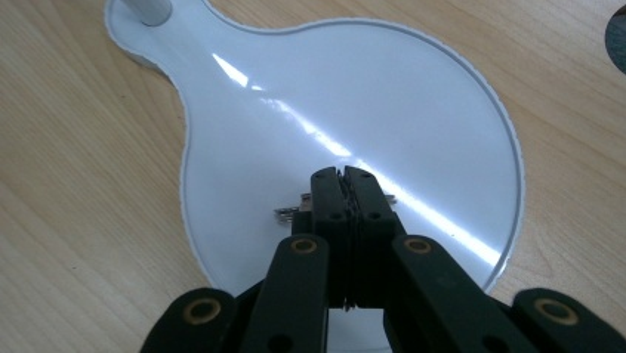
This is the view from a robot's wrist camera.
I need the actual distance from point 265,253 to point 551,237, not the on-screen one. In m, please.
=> 0.142
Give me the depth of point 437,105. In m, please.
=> 0.161
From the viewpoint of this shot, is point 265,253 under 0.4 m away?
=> Yes.
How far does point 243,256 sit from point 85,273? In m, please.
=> 0.097
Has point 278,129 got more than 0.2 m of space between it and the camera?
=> No.
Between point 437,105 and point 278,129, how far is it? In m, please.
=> 0.081
